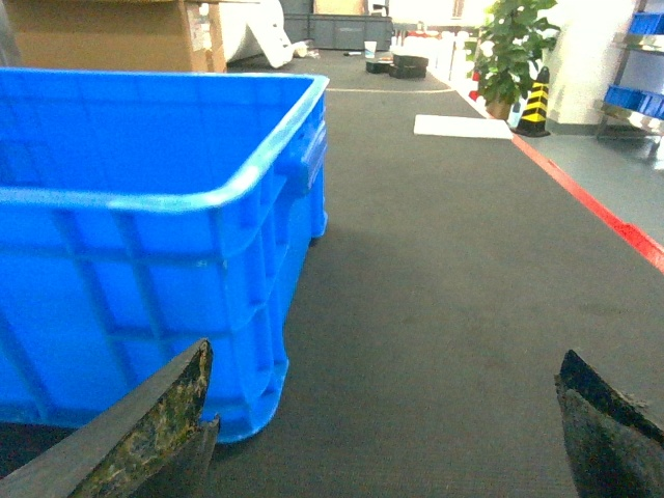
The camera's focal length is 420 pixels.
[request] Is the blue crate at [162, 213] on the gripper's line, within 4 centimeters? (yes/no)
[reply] no
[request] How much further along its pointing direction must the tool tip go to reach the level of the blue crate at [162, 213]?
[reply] 81 millimeters more.
